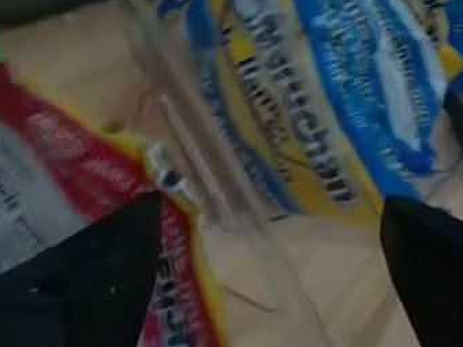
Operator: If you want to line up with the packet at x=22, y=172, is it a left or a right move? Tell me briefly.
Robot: With the gripper as reference, the packet at x=22, y=172 sits to the left.
